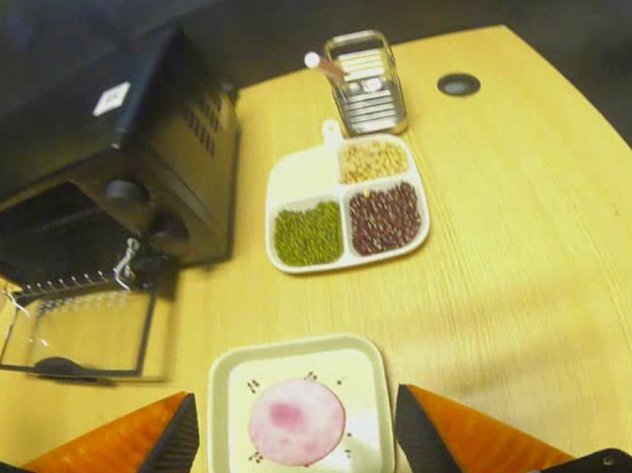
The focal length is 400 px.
Q1. how wide would u say the white divided dish @ (302, 181) is
In centimetres, please. Number only.
A1. 15.7

